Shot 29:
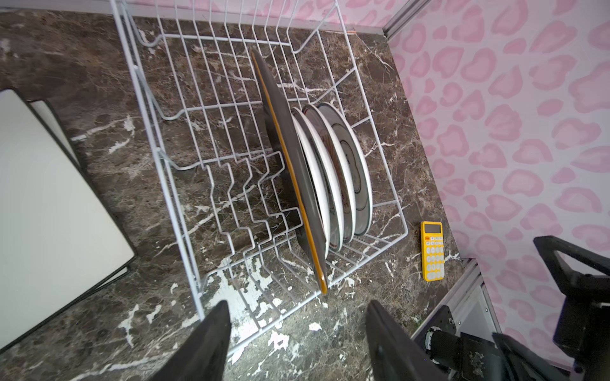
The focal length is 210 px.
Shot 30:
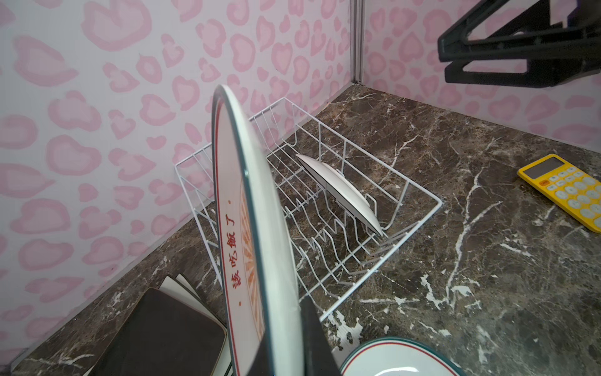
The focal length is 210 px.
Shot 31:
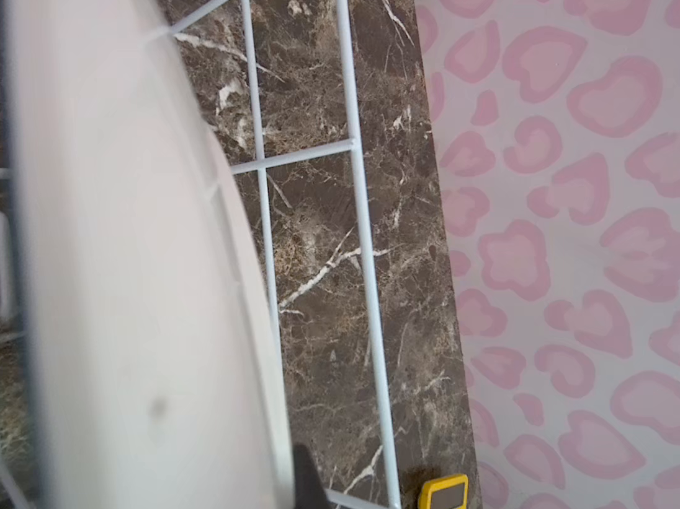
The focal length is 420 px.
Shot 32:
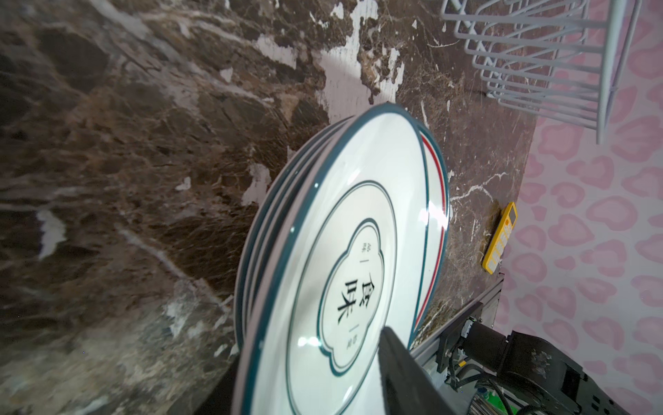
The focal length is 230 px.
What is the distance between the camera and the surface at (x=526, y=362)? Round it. approx. 0.35 metres
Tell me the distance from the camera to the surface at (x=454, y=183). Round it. approx. 0.31 metres
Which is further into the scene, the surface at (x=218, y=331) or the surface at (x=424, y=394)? the surface at (x=218, y=331)
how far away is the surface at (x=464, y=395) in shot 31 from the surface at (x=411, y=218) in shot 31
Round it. approx. 0.21 metres
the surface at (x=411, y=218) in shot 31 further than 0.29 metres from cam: yes
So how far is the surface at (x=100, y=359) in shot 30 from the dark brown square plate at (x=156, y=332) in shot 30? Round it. approx. 0.10 metres
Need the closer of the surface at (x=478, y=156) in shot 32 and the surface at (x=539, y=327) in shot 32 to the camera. the surface at (x=478, y=156) in shot 32
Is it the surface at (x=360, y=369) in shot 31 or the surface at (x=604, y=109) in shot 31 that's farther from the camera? the surface at (x=604, y=109) in shot 31
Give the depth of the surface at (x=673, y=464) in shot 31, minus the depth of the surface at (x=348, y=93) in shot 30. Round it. -0.21 metres
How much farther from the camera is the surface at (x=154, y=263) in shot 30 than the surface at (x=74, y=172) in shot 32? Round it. 0.41 metres
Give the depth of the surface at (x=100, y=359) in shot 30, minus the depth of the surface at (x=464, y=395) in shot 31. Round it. -0.17 metres
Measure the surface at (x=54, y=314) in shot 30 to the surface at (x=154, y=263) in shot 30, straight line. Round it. approx. 0.23 metres
